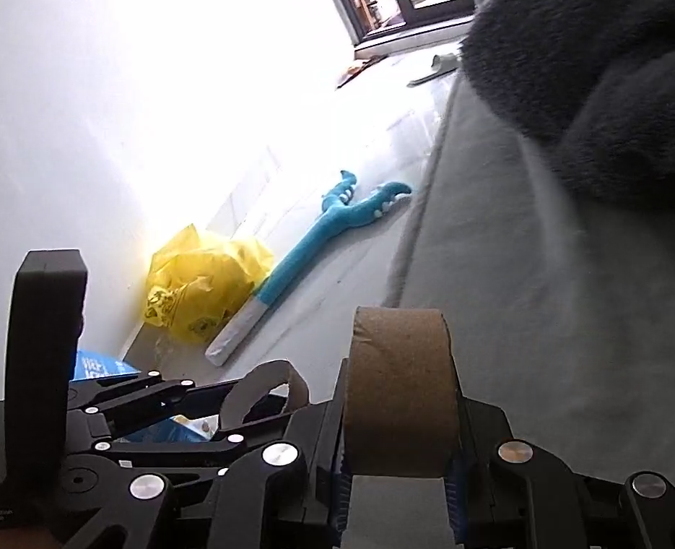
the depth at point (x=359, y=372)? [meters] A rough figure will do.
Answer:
0.09 meters
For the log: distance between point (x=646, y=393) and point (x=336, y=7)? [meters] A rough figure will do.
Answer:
2.32 meters
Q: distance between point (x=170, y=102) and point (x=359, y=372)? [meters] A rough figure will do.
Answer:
1.29 meters
